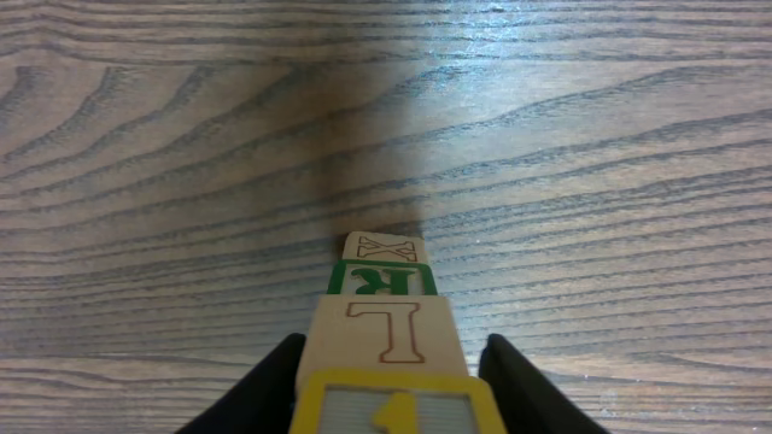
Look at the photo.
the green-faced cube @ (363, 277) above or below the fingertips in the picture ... above
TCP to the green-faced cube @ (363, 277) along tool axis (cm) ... 2.1
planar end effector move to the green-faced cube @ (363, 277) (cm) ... 0.6 to the left, 0.9 up
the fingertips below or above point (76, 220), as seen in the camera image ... below
